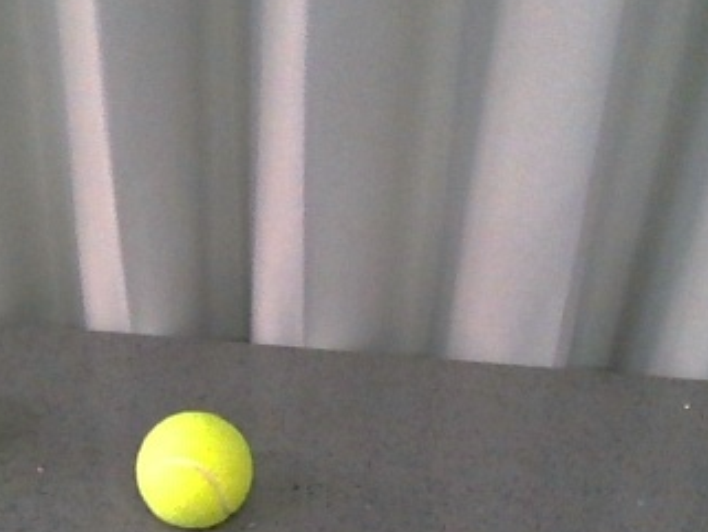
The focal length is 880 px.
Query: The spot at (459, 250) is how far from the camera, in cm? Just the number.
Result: 69.5
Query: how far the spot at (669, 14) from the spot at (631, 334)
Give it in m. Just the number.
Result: 0.254
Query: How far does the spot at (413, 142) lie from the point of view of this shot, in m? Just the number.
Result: 0.659
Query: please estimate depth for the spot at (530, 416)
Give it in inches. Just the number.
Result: 25.6
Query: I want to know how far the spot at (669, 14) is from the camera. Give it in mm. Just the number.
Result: 629
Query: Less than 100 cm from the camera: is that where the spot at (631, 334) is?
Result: Yes
